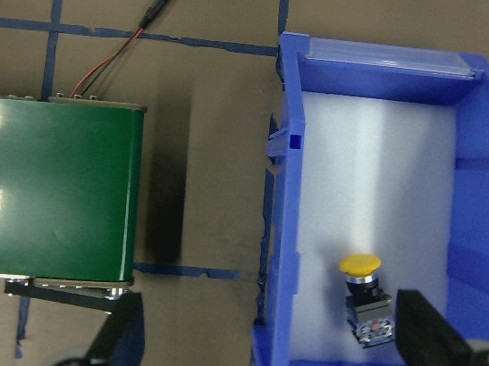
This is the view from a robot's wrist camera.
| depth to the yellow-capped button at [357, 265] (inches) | 15 |
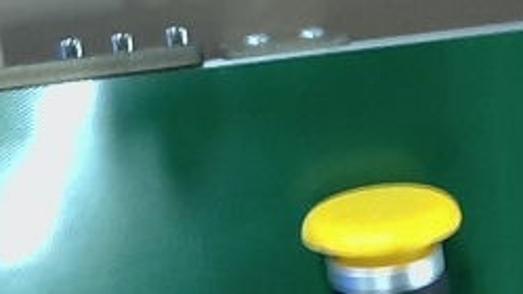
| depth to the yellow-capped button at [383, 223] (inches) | 10 |
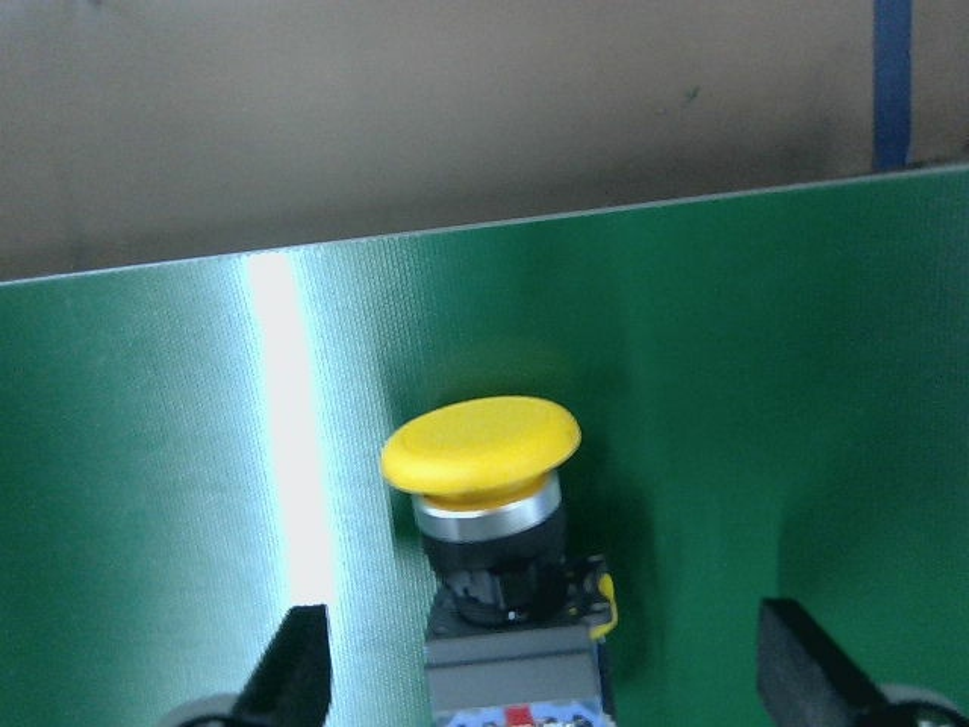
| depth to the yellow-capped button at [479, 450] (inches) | 5 |
